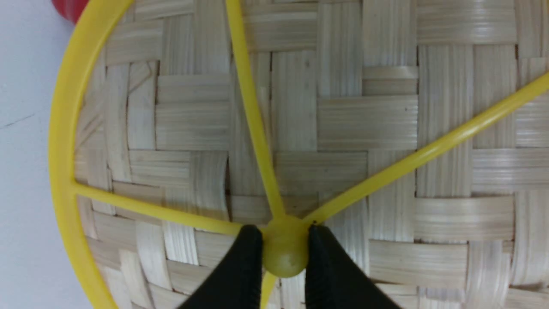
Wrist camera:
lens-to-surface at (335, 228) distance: 11.8 cm
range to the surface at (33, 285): 17.2 cm
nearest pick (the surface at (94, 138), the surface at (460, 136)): the surface at (460, 136)
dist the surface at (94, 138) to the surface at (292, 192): 7.3 cm
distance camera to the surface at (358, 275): 8.6 cm
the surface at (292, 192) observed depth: 11.9 cm
